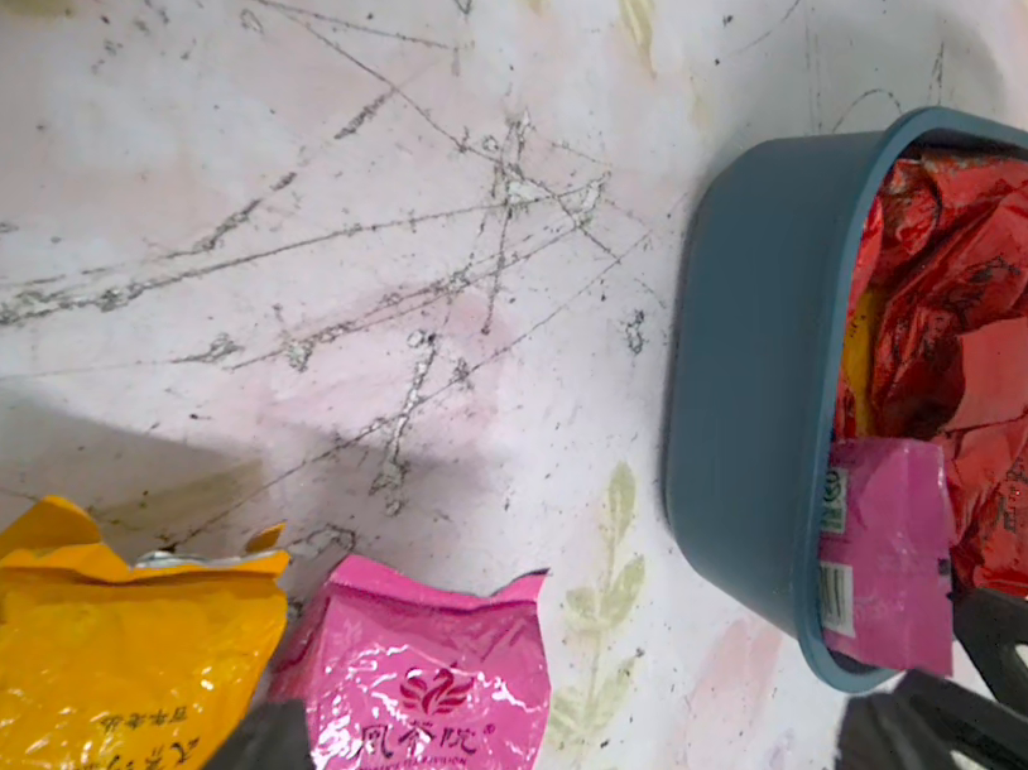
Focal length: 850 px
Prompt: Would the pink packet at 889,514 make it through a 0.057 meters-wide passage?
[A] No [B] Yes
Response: B

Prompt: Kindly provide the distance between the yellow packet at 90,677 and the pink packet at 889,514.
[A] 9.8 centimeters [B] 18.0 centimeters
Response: B

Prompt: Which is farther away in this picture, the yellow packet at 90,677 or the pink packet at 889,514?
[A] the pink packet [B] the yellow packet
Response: A

